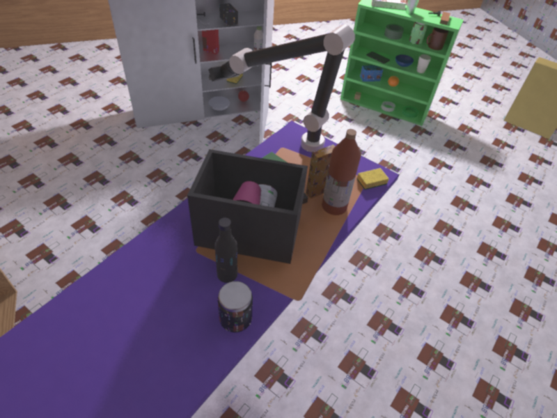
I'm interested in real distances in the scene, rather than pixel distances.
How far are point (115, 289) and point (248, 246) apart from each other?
1.273ft

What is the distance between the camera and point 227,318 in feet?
3.47

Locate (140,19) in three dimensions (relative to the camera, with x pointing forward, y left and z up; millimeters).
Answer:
(2212, 721, 986)

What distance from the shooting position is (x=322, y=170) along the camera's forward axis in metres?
1.39

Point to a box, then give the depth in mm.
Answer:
(318,171), 1379 mm

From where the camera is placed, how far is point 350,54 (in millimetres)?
2783

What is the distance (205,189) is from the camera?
4.148 ft

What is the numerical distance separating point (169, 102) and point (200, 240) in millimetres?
1596

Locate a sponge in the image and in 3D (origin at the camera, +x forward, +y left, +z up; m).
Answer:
[372,178], at (1.509, -0.336, 0.108)

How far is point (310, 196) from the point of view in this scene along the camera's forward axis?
1457mm

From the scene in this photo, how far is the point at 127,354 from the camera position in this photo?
1.06m

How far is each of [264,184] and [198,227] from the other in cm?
23.0

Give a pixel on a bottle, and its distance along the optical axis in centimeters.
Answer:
(225, 253), 111.1 centimeters

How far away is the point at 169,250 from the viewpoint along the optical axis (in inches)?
50.35

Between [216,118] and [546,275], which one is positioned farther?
[216,118]

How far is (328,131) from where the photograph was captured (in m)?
2.78

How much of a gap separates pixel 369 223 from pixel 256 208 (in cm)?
125.1

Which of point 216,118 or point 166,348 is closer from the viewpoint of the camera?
point 166,348

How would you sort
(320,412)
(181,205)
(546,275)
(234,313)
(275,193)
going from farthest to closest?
(546,275), (320,412), (181,205), (275,193), (234,313)

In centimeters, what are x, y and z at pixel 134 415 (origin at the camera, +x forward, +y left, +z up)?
(96.2, 32.6, -46.8)
